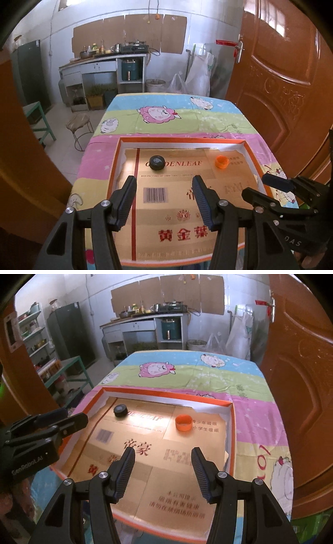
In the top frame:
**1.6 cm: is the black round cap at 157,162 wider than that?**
yep

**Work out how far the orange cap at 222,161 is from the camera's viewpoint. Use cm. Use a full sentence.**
The orange cap at 222,161 has a depth from the camera of 25.7 cm.

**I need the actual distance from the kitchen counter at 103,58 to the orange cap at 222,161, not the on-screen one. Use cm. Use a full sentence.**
The 3D distance between the kitchen counter at 103,58 and the orange cap at 222,161 comes to 155.8 cm.

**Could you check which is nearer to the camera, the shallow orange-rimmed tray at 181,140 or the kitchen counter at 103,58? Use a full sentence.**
In the depth comparison of the shallow orange-rimmed tray at 181,140 and the kitchen counter at 103,58, the closer one is the shallow orange-rimmed tray.

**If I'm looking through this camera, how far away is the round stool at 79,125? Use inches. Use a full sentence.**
Measured from the camera, the round stool at 79,125 is 36.7 in away.

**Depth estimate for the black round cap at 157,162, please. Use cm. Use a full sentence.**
The black round cap at 157,162 lies at roughly 23.6 cm from the camera.

